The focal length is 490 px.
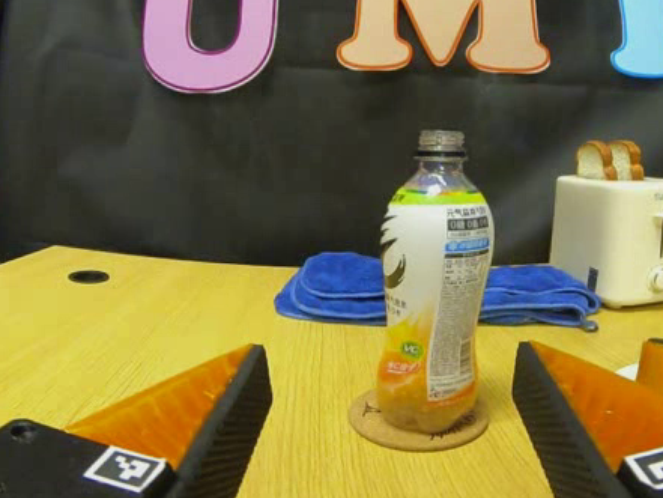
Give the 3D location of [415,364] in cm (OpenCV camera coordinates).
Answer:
(4.4, 7.4, 25.6)

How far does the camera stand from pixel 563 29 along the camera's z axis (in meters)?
0.65

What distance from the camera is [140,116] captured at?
0.72 metres

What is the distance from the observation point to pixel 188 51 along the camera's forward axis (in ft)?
2.27

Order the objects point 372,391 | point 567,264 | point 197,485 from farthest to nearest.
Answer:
point 567,264 → point 372,391 → point 197,485

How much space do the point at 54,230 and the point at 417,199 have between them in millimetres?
696

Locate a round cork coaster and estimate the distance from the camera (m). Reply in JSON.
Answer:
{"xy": [421, 443], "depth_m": 0.265}

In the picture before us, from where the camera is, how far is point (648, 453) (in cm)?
7.3

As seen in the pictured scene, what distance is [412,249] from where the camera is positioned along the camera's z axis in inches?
9.37

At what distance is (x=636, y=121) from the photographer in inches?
26.77

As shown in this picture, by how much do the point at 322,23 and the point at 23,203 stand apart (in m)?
0.59

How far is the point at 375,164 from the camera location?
715mm

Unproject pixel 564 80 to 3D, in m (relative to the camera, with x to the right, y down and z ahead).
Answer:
(0.381, -0.300, 0.671)

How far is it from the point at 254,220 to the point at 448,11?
0.48 meters

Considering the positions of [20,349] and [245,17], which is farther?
[245,17]

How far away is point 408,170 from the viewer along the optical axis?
71.2cm

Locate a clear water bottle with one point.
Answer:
(435, 283)

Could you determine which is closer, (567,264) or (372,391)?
(372,391)

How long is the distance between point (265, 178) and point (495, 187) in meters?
0.36
